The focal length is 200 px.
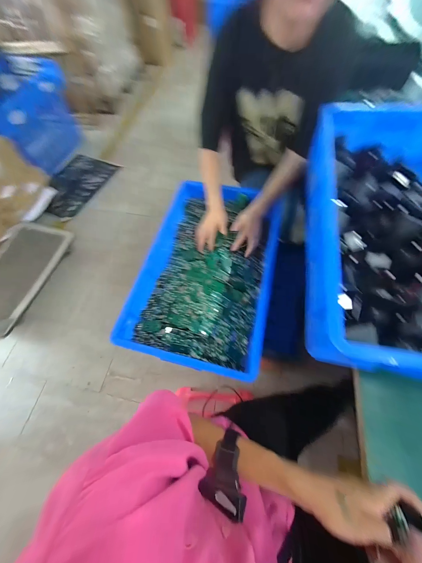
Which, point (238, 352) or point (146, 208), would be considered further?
point (146, 208)

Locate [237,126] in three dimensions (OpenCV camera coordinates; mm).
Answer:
(91, -538, 694)

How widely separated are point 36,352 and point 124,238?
982 millimetres

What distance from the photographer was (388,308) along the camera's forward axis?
0.336 metres

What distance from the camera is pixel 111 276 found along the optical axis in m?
1.525

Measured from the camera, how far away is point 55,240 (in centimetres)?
144.5

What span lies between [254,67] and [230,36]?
0.299 feet

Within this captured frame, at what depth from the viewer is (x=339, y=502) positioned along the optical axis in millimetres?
253

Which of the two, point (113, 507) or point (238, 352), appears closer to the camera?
point (113, 507)

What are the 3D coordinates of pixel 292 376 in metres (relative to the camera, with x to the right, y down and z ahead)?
(0.355, 0.411, 0.869)

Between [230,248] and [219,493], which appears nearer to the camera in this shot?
[219,493]

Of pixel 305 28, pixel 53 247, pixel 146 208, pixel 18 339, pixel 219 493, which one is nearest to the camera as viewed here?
pixel 219 493

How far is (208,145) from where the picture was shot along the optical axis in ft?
2.417

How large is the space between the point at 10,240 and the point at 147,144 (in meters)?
1.286

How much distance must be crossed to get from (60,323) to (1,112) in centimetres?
142.5

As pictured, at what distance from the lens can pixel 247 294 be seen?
67.7cm

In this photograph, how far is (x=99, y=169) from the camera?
1.717 meters

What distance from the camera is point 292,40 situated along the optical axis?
499mm

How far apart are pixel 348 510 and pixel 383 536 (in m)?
0.043

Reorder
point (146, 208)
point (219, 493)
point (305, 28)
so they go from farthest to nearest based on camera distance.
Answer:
point (146, 208) > point (305, 28) > point (219, 493)

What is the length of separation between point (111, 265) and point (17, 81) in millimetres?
1365

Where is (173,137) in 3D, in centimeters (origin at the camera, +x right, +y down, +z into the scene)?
(-32.1, -124.2, 172.3)

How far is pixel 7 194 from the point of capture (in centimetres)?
135.3
